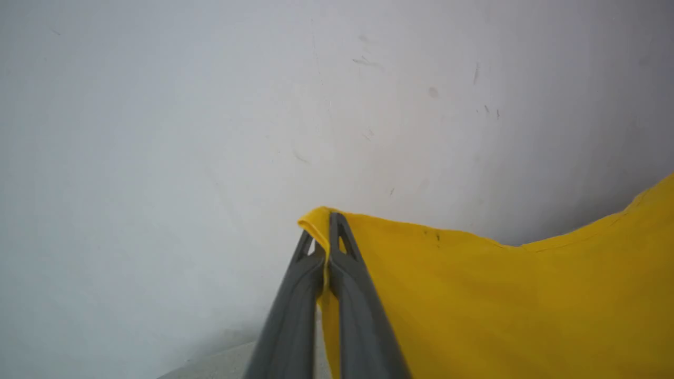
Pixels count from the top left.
**Question:** Could you estimate how much farther the spot at (241, 328) is from the camera than the spot at (255, 118)?
**Answer:** The spot at (241, 328) sits 14.6 centimeters further back.

